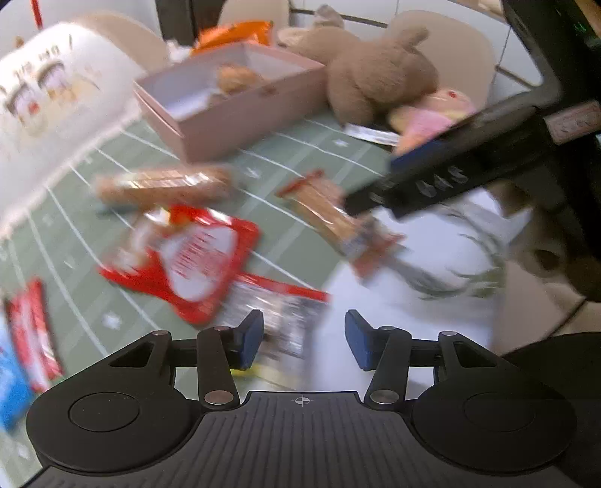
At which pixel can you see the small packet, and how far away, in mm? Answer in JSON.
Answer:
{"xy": [281, 319], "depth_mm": 193}

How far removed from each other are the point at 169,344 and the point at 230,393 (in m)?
0.034

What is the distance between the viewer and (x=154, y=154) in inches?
11.77

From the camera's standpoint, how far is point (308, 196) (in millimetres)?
241

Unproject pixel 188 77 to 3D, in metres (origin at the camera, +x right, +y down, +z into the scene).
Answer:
(-0.175, -0.263, 0.349)

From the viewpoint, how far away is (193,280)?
0.644 feet

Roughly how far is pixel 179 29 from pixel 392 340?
6.917ft

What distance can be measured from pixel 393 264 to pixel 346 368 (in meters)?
0.091

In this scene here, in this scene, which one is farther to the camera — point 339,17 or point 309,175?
point 339,17

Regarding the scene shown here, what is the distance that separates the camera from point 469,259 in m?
0.216

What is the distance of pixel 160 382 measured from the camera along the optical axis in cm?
6.1

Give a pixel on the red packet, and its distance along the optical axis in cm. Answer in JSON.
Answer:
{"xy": [195, 259], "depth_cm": 20.5}

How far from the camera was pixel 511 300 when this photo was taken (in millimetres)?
190

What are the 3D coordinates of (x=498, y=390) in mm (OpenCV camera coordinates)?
(52, 38, 53)

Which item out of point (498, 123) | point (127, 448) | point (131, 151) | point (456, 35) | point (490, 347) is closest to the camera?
point (127, 448)

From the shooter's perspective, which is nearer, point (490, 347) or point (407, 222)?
point (490, 347)

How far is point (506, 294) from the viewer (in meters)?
0.194

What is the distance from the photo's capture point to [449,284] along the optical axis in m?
0.205

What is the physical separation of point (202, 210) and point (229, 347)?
0.172 metres
